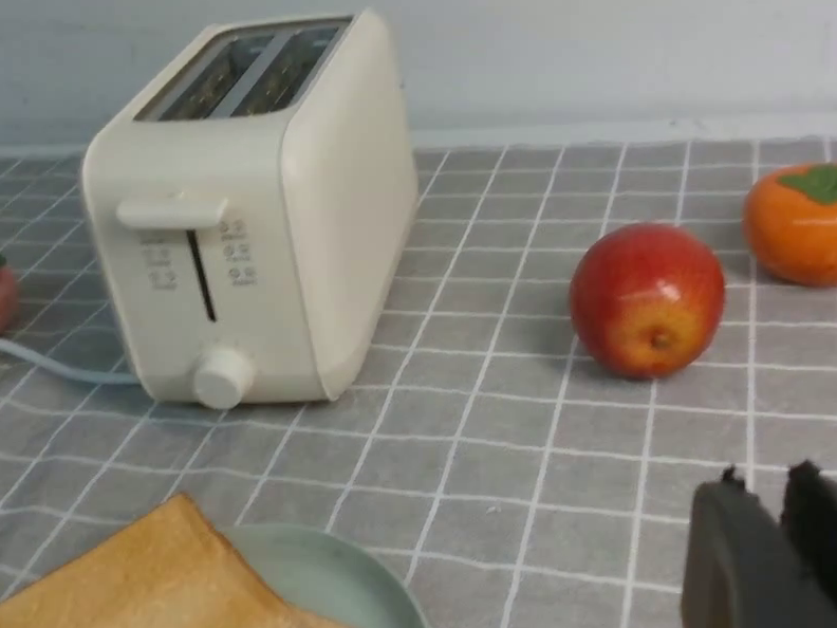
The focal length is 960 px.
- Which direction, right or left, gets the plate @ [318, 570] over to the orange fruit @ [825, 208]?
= right
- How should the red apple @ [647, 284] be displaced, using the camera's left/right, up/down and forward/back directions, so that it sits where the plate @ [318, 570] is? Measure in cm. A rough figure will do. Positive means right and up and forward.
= [-16, -13, -5]
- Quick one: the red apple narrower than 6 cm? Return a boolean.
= False
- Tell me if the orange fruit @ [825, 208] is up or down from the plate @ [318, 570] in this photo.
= up
